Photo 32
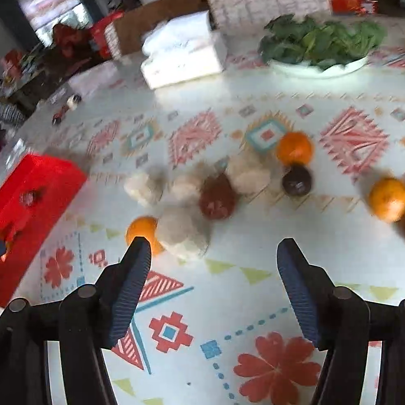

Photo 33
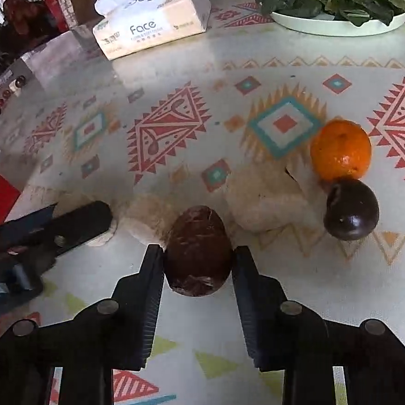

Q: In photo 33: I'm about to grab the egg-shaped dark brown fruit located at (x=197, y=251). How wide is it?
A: roughly 29 mm
